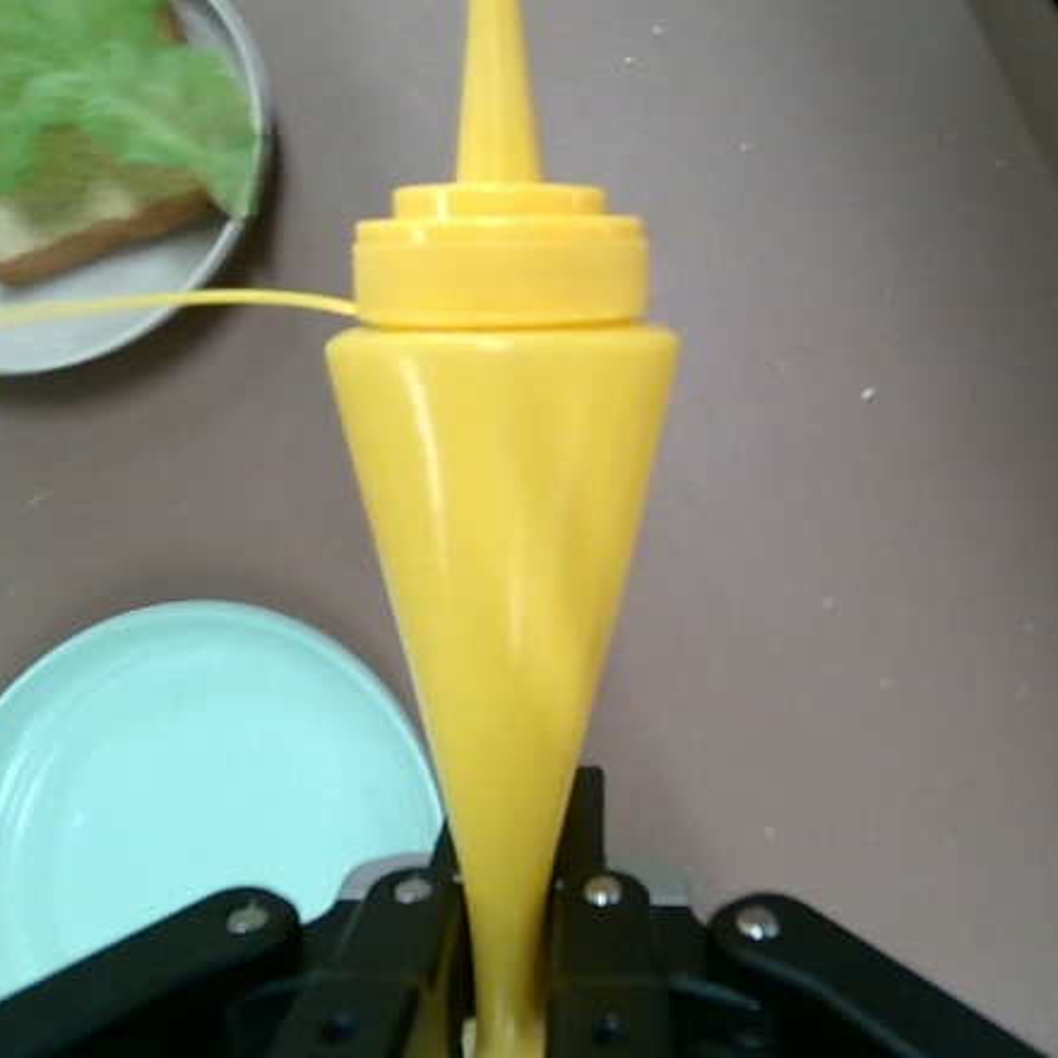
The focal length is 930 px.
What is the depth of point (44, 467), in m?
0.388
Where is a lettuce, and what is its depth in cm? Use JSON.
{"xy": [32, 6], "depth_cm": 36.0}
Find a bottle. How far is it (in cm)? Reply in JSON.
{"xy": [503, 373], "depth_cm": 10.4}
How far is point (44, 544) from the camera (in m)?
0.382
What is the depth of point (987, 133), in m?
0.390
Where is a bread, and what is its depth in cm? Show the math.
Location: (87, 203)
Edges: (57, 130), (103, 254)
Apparent size = sqrt((103 - 57)^2 + (254 - 130)^2) = 132 px
Actual size: about 5.2 cm
Depth = focal length * actual size / apparent size = 930 * 5.2 / 132 = 36.6 cm
